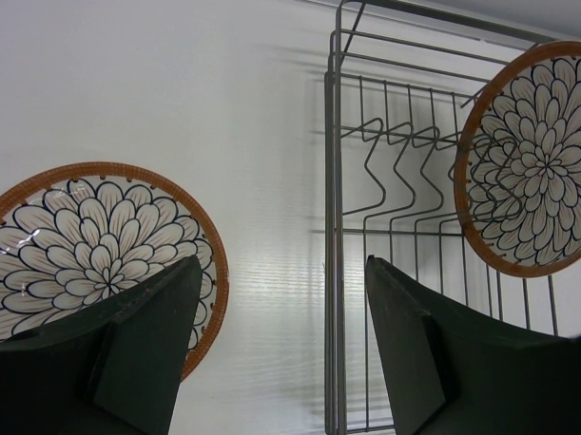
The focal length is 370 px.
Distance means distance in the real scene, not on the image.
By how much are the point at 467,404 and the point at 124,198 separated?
328 millimetres

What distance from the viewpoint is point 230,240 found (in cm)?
36.4

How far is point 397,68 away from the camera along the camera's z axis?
44.8 centimetres

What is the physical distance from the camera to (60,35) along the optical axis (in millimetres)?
354

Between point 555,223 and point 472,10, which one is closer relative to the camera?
point 555,223

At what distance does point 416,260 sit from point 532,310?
171mm

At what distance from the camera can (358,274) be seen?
0.391m

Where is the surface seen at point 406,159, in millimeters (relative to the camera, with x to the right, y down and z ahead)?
(135, -68, 431)

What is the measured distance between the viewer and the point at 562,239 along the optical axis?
0.314 m

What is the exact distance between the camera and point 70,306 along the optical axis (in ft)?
1.041

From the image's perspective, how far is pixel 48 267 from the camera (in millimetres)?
316

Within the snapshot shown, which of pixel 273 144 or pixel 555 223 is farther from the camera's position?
pixel 273 144

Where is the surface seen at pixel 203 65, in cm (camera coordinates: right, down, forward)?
(-8.9, -15.8, 38.6)

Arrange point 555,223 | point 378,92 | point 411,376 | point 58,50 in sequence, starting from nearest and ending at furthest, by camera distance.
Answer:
point 411,376 → point 555,223 → point 58,50 → point 378,92

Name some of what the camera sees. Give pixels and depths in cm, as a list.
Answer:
- dish rack (337, 275): 37.6 cm
- flower-patterned plate (95, 239): 33.0 cm

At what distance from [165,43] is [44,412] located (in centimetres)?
38.9

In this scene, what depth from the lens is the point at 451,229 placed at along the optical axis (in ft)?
1.415

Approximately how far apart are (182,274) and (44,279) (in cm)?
25.3
